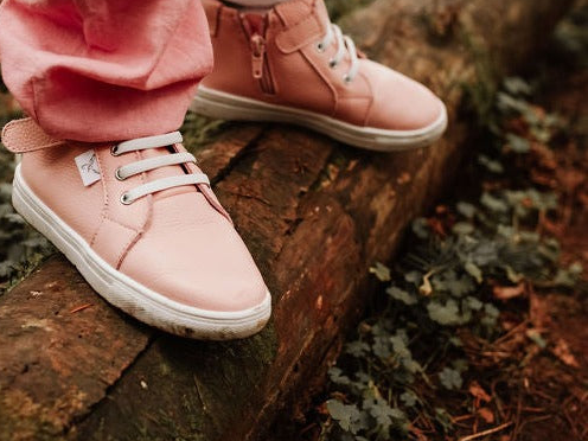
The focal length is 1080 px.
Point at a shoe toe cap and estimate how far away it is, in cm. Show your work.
Location: (196, 259)
Edges: (147, 228), (266, 301)
Size in the image = √((266 - 147)² + (301 - 228)²) = 140 px
Physical size ≈ 7.1 cm
Distance = focal length × physical size / size in the image = 1080 × 7.1 / 140 = 54.8 cm
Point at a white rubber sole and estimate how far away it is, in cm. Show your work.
Location: (315, 121)
Edges: (192, 100), (434, 140)
Size in the image = √((434 - 192)² + (140 - 100)²) = 245 px
Physical size ≈ 15.9 cm
Distance = focal length × physical size / size in the image = 1080 × 15.9 / 245 = 70.1 cm
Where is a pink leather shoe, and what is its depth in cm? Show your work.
Location: (140, 230)
Edges: (5, 126), (266, 323)
Size in the image = √((266 - 5)² + (323 - 126)²) = 327 px
Physical size ≈ 17.1 cm
Distance = focal length × physical size / size in the image = 1080 × 17.1 / 327 = 56.5 cm
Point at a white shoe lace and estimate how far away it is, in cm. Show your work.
Location: (155, 165)
Edges: (120, 166), (208, 177)
Size in the image = √((208 - 120)² + (177 - 166)²) = 89 px
Physical size ≈ 4.7 cm
Distance = focal length × physical size / size in the image = 1080 × 4.7 / 89 = 57.0 cm
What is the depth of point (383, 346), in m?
0.68
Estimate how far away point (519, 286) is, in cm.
78.3
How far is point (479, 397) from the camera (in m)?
0.70
